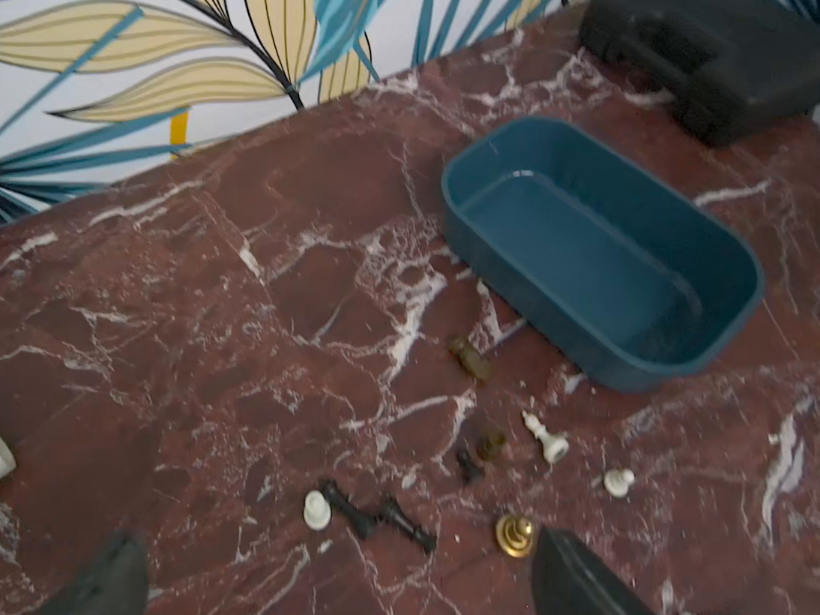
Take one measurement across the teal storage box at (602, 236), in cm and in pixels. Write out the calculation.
Physical size ≈ 17.1 cm
Edges: (527, 319), (656, 178)
Size in the image = sqrt((656 - 527)^2 + (319 - 178)^2) = 191 px
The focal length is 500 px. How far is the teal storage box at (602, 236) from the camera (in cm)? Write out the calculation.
Distance from the camera = focal length * physical size / size in the image = 500 * 17.1 / 191 = 44.8 cm
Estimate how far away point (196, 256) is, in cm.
48.7
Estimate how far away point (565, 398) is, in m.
0.407
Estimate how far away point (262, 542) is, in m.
0.353
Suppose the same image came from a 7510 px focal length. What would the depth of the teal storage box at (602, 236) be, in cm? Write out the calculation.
Distance from the camera = focal length * physical size / size in the image = 7510 * 17.1 / 191 = 672.4 cm
